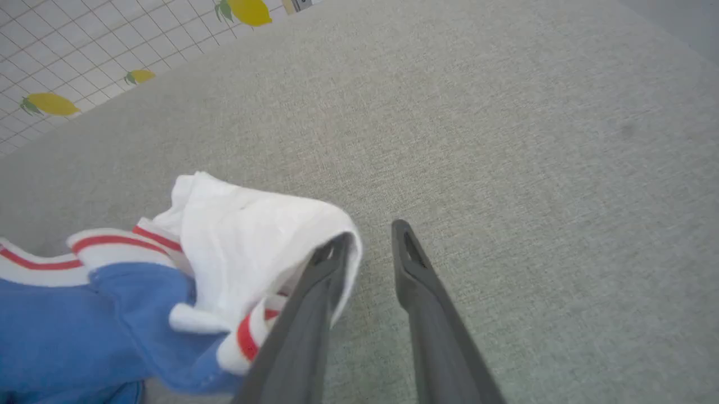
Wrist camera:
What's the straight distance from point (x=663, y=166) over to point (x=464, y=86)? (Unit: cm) Roughly 10.3 cm
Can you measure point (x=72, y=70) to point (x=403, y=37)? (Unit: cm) Roughly 88.9 cm
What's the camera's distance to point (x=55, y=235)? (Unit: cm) Roughly 18.7 cm
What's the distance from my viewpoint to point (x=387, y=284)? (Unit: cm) Roughly 12.1 cm
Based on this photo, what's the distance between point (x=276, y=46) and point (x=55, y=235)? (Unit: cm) Roughly 22.2 cm
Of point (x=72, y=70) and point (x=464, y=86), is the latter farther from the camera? No
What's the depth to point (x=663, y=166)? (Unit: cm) Roughly 11.9 cm
